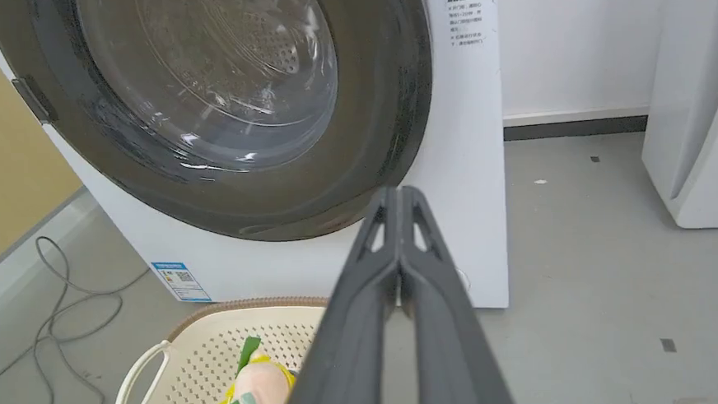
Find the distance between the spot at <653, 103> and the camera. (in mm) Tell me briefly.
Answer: Around 693 millimeters.
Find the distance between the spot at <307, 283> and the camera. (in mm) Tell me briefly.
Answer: Around 672 millimeters.
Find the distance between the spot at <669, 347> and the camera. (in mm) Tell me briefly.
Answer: Around 535 millimeters.
